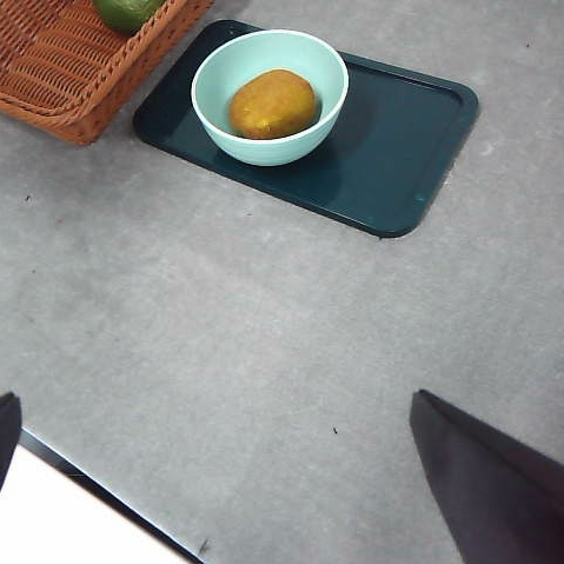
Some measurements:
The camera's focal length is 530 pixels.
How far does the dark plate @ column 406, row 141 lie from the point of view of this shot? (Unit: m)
around 0.435 m
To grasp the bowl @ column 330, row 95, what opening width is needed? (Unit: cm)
around 11.9 cm
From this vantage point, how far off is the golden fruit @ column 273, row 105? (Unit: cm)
around 41.6 cm
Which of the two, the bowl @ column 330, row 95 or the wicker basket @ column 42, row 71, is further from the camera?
the wicker basket
